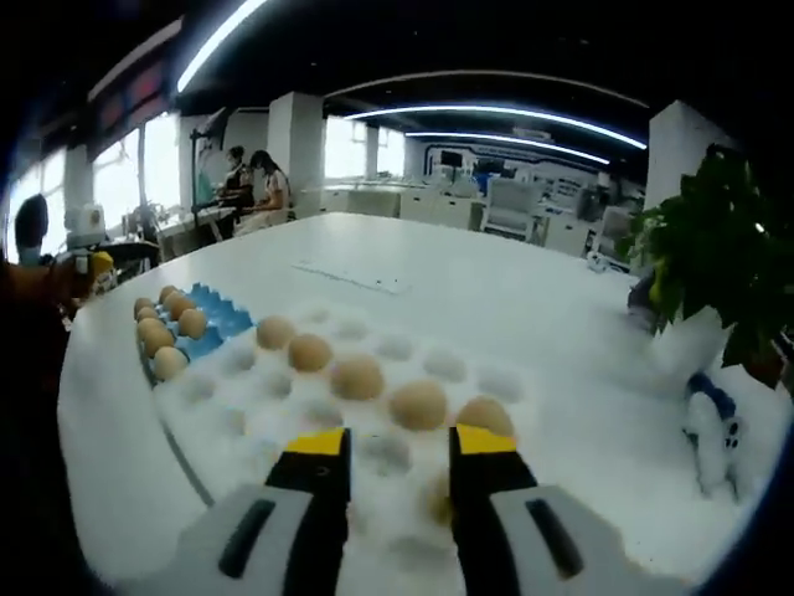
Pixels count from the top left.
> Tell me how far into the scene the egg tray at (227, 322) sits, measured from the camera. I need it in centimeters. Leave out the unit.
27.1
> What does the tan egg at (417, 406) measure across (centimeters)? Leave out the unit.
3.8
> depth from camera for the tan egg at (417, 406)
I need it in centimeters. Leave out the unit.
16.0
